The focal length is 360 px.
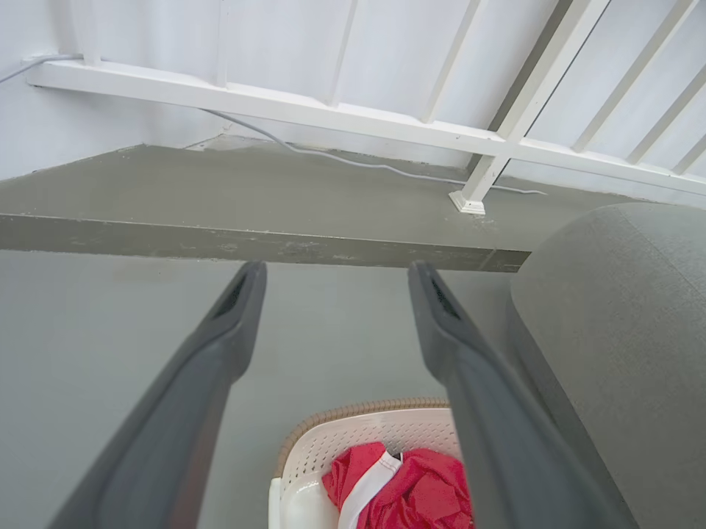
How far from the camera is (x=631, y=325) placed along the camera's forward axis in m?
0.443

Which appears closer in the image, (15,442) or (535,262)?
(15,442)

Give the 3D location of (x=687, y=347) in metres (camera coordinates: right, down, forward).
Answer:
(0.353, 0.088, 0.394)

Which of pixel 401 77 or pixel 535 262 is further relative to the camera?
pixel 401 77

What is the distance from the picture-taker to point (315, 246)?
64.5 centimetres

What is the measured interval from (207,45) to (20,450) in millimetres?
709

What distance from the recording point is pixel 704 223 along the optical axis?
0.487 metres

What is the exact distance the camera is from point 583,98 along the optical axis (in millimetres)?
912

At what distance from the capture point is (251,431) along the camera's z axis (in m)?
0.449

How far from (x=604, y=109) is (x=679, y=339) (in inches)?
22.08

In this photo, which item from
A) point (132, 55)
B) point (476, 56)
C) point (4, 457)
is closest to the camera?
point (4, 457)

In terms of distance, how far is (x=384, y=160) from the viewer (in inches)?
35.81

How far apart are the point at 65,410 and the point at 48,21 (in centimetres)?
51.1

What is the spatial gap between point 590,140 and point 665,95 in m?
0.344

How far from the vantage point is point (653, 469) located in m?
0.404

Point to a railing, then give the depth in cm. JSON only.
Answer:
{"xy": [295, 117], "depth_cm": 59.1}

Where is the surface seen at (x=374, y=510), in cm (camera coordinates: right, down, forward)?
(2.2, 25.6, 37.8)

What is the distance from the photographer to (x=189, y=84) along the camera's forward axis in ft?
1.707
